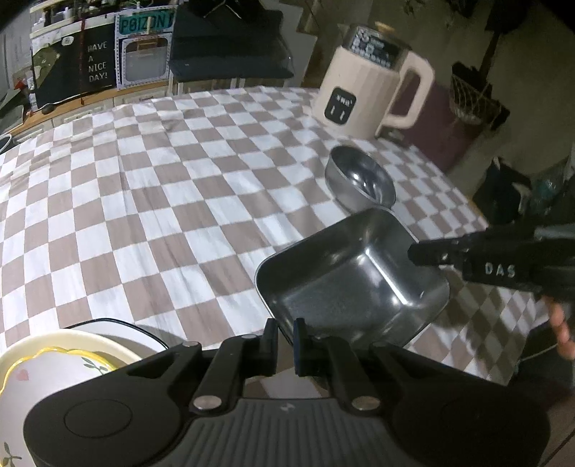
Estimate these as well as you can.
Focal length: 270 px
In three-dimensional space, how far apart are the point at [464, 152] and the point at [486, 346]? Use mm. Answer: roughly 2072 mm
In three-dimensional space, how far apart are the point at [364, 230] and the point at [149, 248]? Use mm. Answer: roughly 201 mm
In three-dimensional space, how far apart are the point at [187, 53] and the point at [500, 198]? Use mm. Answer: roughly 2252 mm
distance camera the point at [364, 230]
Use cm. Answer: Looks like 22.5 cm.
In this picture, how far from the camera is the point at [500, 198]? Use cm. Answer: Somewhere near 130.5 cm.
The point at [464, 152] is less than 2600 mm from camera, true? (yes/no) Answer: Yes.
